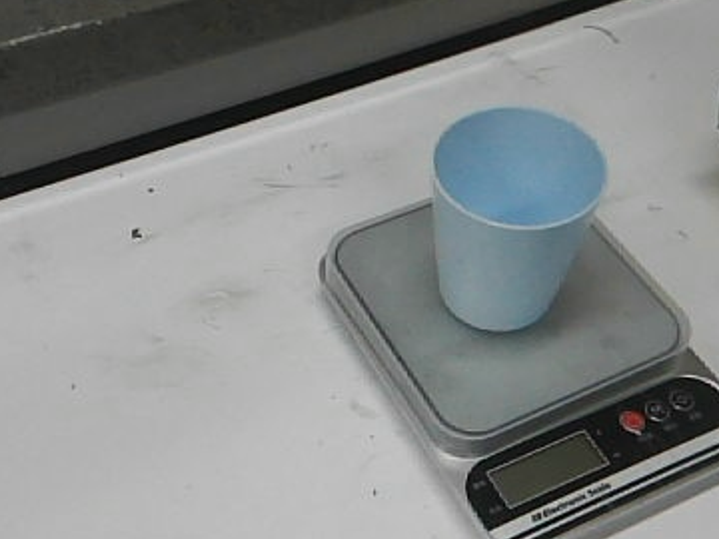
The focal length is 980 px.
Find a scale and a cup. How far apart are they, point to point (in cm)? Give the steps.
Scale: pixel (568, 426), depth ≈ 45.6 cm
Cup: pixel (520, 172), depth ≈ 45.7 cm
Gap across the image ≈ 12.0 cm
Depth gap = 45.7 − 45.6 = 0.1 cm
Distance = √(gap across the image² + depth gap²) = √(12.0² + 0.1²) = 12.0 cm
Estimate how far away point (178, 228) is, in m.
0.56
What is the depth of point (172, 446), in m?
0.47
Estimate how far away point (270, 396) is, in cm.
49.1
